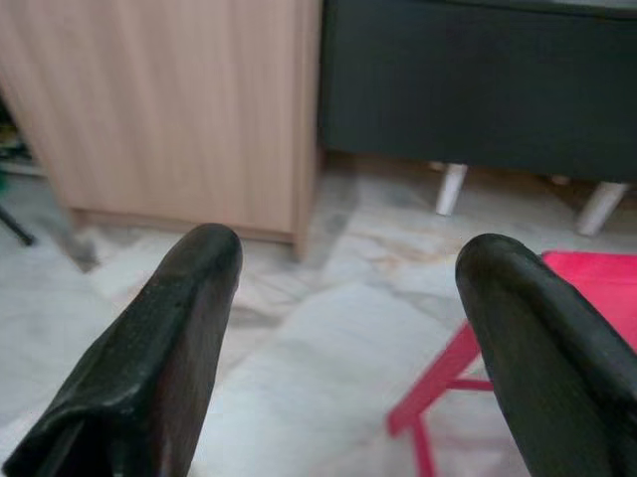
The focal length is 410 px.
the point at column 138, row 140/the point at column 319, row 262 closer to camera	The point at column 138, row 140
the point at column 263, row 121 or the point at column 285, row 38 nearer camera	The point at column 285, row 38
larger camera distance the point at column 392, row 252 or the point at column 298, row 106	The point at column 392, row 252
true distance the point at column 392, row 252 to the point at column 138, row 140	24.1 inches
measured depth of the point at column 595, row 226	42.0 inches
